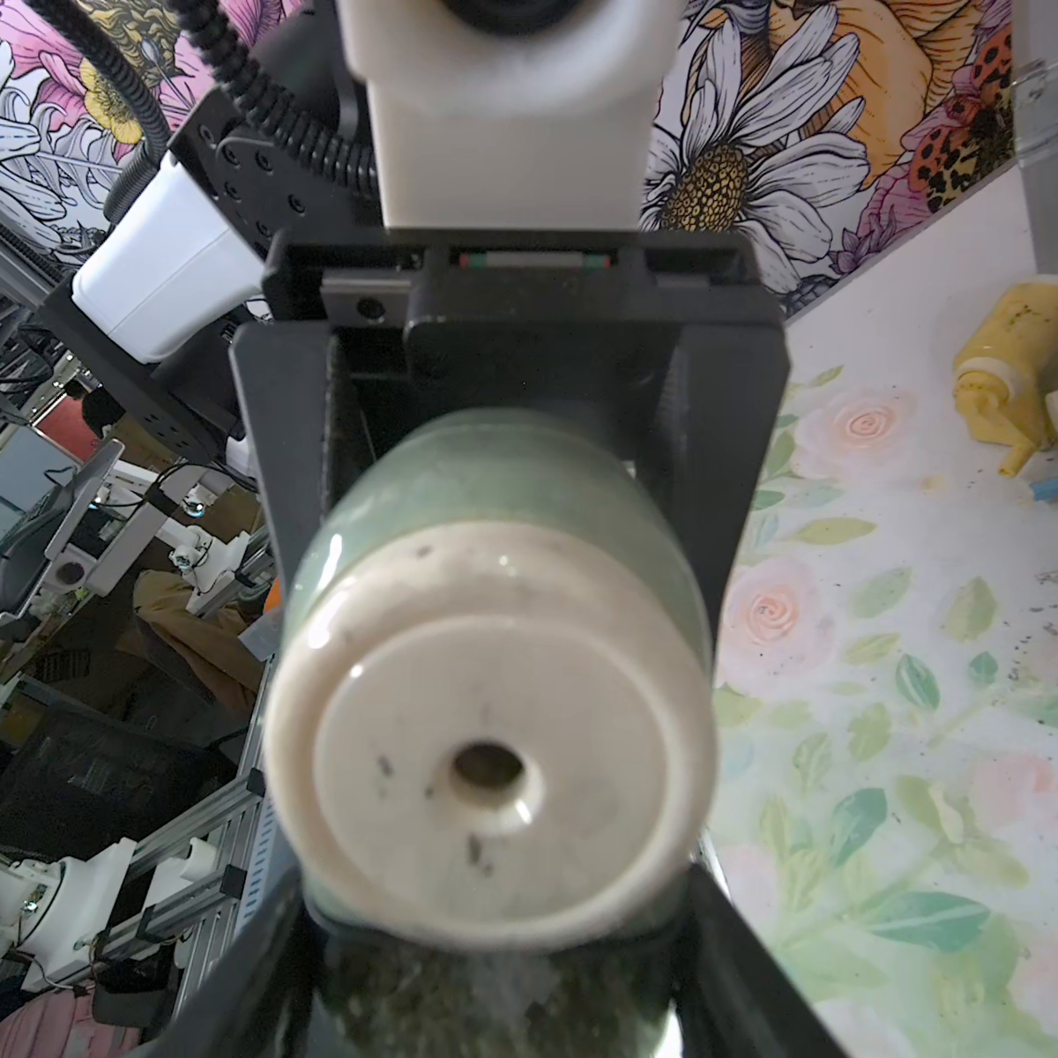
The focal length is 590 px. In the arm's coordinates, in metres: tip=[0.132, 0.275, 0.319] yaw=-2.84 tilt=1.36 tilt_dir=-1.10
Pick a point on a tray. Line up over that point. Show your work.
Tray: at (486, 1002)
Spot straight below the gripper: (494, 891)
Gap right in the picture ≈ 0.007 m
Gap up in the picture ≈ -0.017 m
Picture right, in the arm's axes = (cos(yaw), sin(yaw)) = (cos(-2.84), sin(-2.84)) = (-0.955, -0.297)
Picture up, in the arm's axes = (-sin(yaw), cos(yaw)) = (0.297, -0.955)
Move = gap right * picture right + gap up * picture up = 0.007 * (-0.955, -0.297) + (-0.017) * (0.297, -0.955) = (-0.012, 0.014) m
Goal = tip + move = (0.132, 0.275) + (-0.012, 0.014) = (0.120, 0.289) m
Length of the move = sqrt((-0.012)^2 + 0.014^2) = 0.018 m
Lined up to begin with (within 0.02 m)? 0.018 < 0.02, so yes
